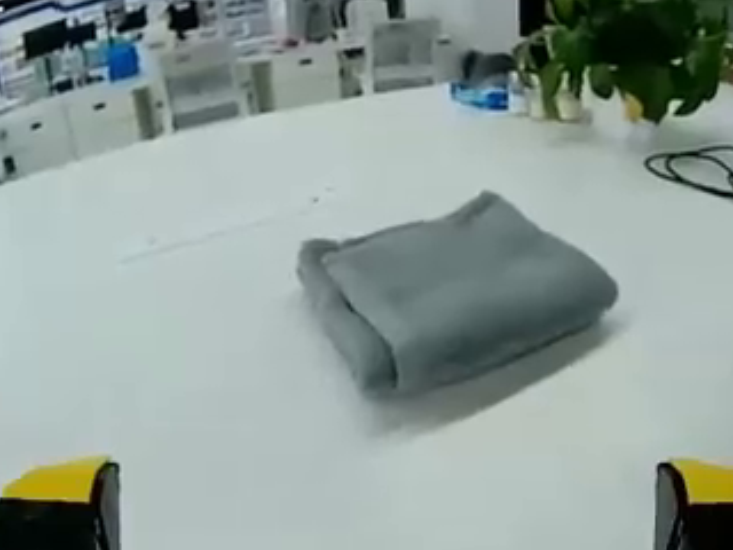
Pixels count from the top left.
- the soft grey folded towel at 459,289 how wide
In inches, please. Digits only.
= 8.1
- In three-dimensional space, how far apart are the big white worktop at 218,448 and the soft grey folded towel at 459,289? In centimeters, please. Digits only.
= 18.8
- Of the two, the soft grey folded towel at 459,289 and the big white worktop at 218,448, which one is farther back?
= soft grey folded towel
